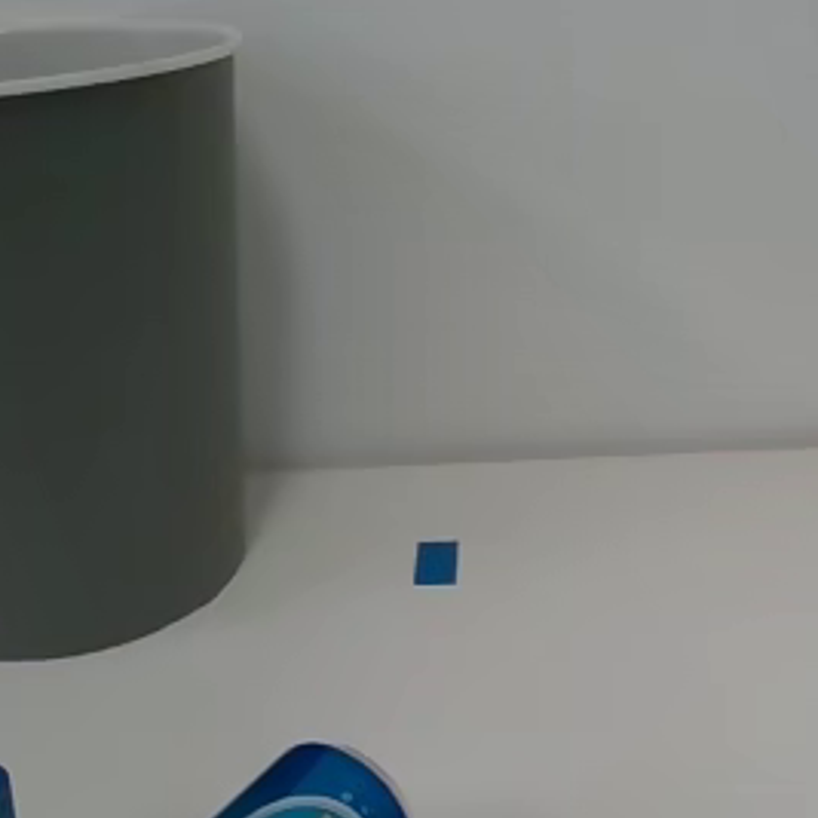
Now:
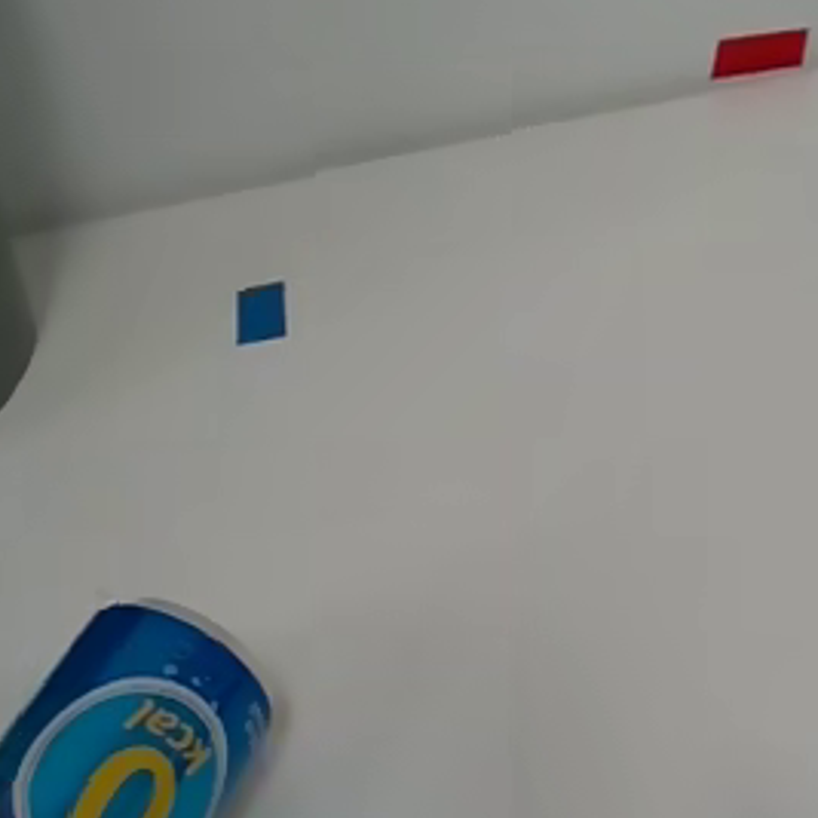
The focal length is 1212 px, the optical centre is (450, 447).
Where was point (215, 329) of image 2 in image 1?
[397, 569]
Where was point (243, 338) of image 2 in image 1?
[419, 580]
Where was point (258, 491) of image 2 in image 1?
[417, 699]
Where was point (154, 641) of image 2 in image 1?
[336, 772]
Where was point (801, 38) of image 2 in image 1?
out of view
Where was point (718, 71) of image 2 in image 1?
out of view
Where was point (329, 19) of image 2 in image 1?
[530, 341]
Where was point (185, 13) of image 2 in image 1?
[416, 319]
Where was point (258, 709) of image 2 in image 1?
out of view
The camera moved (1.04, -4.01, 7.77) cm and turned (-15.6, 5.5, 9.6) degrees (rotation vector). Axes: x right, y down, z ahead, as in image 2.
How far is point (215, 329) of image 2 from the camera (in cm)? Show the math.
In image 1: (397, 569)
Lens distortion: small
Corrected for the turn = (397, 569) rotated by (15.6, -5.5, -9.6) degrees = (272, 255)
Shift in y = 255 − 329 = -74 px
Pixels from centre = 255 − 447 = -192 px
Depth = (focal length × move down − pixels from centre × move ahead) / shift = (1212 × (-4.01) − (-192) × 7.77) / (-74) = (-4860.12 − (-1491.84)) / (-74) = -3368.28 / (-74) = 45.5 cm
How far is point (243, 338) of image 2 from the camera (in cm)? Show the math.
In image 1: (419, 580)
Lens distortion: small
Corrected for the turn = (419, 580) rotated by (15.6, -5.5, -9.6) degrees = (296, 262)
Shift in y = 262 − 338 = -76 px
Pixels from centre = 262 − 447 = -185 px
Depth = (focal length × move down − pixels from centre × move ahead) / shift = (1212 × (-4.01) − (-185) × 7.77) / (-76) = (-4860.12 − (-1437.45)) / (-76) = -3422.67 / (-76) = 45.0 cm
